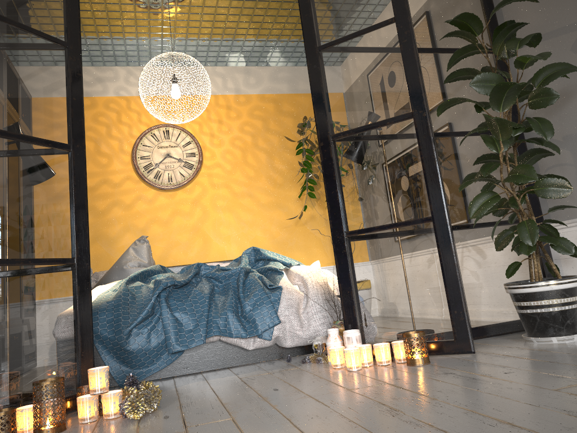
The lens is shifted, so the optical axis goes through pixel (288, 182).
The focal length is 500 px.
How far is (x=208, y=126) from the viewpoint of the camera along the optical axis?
18.0ft

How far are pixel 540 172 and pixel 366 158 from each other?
1.22 meters

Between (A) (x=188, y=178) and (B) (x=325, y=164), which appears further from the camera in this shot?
(A) (x=188, y=178)

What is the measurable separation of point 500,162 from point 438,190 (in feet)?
1.05

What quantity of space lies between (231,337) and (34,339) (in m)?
1.10

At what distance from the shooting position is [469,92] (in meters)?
3.21

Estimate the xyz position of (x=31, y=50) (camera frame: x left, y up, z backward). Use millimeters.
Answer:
(1223, 627, -2370)

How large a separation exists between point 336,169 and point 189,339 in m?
1.25

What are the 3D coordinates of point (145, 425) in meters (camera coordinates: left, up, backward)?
(0.51, -0.87, -1.79)

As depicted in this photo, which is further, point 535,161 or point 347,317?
point 535,161

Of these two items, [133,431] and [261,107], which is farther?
[261,107]

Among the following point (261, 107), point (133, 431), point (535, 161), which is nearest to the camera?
point (133, 431)

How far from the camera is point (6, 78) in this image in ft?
7.31

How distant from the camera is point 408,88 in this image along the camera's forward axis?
2.63 metres

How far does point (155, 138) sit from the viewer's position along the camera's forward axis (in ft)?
17.3

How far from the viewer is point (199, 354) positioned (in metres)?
2.90

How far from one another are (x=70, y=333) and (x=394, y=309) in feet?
5.08

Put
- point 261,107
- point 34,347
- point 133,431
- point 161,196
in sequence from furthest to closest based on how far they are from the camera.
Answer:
point 261,107 > point 161,196 > point 34,347 > point 133,431

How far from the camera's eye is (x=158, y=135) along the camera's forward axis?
529 cm

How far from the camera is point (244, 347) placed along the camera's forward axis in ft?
9.45

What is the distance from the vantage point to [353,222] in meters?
2.71

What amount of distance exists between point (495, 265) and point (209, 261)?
9.91ft

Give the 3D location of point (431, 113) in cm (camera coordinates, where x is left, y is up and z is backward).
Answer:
(-89, 43, -310)
